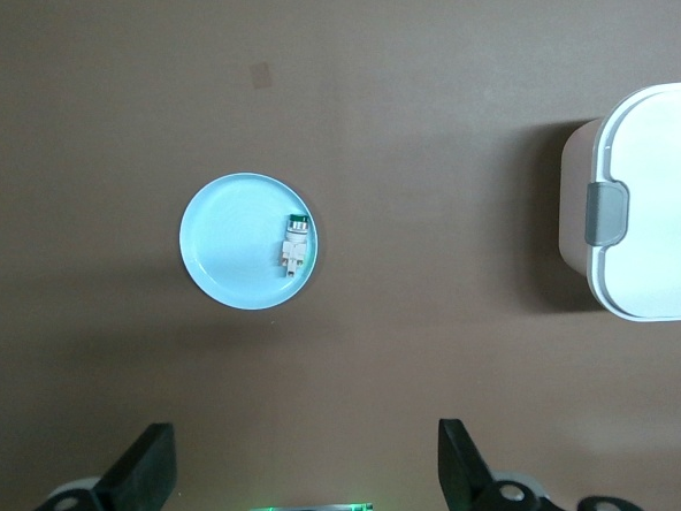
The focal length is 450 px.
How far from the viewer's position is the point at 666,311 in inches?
18.13

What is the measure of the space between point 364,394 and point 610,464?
0.394 metres

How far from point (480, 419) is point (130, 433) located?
53.3cm

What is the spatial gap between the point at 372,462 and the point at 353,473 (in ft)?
0.116

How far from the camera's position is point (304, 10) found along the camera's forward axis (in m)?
0.550

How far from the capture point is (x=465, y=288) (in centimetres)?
62.0

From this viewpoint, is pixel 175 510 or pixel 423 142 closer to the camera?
pixel 423 142

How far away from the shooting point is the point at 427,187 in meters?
0.592

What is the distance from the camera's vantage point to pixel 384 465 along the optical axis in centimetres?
67.9

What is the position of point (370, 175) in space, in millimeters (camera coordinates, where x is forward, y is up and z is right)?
(590, 105, 40)

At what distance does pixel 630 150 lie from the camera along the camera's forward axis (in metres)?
0.431

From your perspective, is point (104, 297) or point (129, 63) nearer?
point (129, 63)

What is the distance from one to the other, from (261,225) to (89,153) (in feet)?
0.812

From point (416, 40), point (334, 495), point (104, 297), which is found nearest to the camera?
point (416, 40)

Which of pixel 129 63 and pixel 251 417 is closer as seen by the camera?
pixel 129 63

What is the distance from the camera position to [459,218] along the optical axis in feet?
1.968

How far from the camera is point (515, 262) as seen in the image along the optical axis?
611 mm

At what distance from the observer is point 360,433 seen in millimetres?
669

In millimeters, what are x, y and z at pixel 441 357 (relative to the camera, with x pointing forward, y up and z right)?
(641, -147, 145)

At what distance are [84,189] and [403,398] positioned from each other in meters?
0.536

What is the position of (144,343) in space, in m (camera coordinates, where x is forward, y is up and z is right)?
(0.643, -0.128, -0.286)

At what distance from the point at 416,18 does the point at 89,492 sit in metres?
0.585

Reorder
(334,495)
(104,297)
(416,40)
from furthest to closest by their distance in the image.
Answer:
(334,495), (104,297), (416,40)
